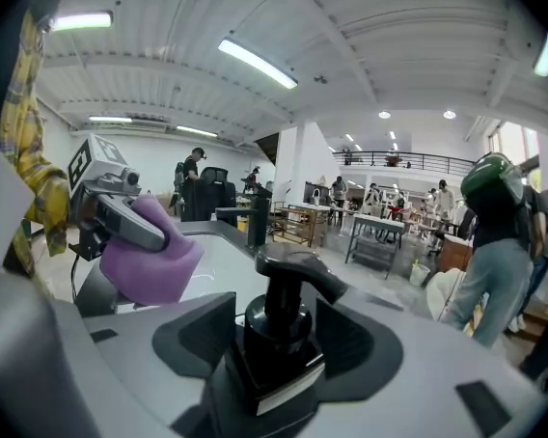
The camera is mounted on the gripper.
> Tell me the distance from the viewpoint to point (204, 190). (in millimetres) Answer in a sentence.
Point (204, 190) appears at a camera distance of 1505 mm.
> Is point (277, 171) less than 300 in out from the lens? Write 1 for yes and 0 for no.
1
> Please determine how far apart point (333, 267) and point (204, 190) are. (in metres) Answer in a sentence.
The vector from point (333, 267) to point (204, 190) has a length of 2.01 m.
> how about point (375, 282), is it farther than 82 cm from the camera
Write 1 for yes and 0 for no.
1
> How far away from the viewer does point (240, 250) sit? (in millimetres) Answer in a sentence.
Measured from the camera, point (240, 250) is 423 mm away.
